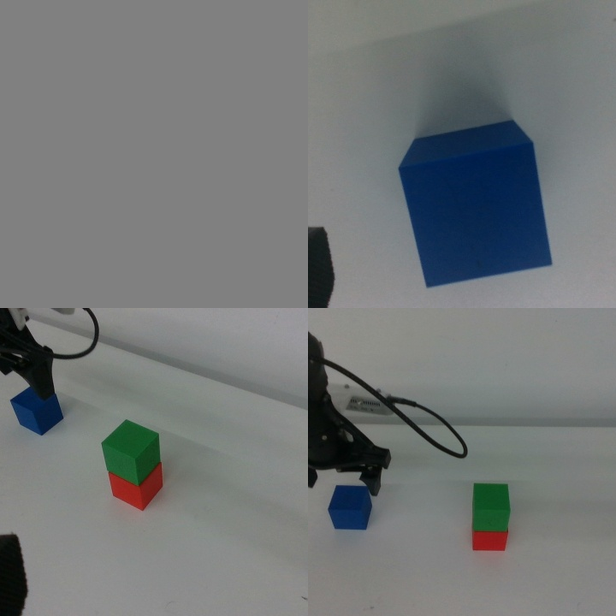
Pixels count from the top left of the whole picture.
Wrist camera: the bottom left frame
> I'm aiming for the green cube seen at [130, 450]: left or right from here?
left
> Along the direction of approach, how far does the red cube seen at [136, 488] lie ahead of the tips? (in metres)
0.34 metres
> How far do I need to slide sideways to line up with the red cube seen at [136, 488]? (in metres)
left by 0.03 metres
> Report the distance the green cube seen at [130, 450] lies ahead of the fingertips along the gripper's heading. (in metres)
0.32 metres
